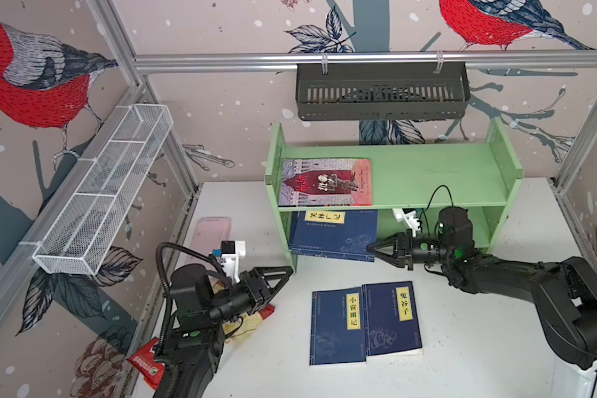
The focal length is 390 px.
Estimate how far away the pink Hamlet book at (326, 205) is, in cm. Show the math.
Real span ~ 19.4 cm
Endpoints: (279, 205), (372, 205)
Apparent span = 372 - 279 = 93 px
Depth = focal length * real span / apparent span = 390 * 19.4 / 93 = 81.4 cm
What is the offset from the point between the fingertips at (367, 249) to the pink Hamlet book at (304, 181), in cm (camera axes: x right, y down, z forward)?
-13.6, -14.9, -2.1
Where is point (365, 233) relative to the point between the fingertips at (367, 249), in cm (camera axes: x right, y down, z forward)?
-0.3, -3.5, 1.6
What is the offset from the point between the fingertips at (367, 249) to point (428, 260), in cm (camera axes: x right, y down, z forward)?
12.8, 1.8, -4.7
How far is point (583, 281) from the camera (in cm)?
54.6
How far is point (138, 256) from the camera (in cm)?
99.4
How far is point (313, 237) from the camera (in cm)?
88.1
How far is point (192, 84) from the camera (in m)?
1.009
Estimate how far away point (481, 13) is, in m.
0.890
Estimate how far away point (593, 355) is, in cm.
52.0
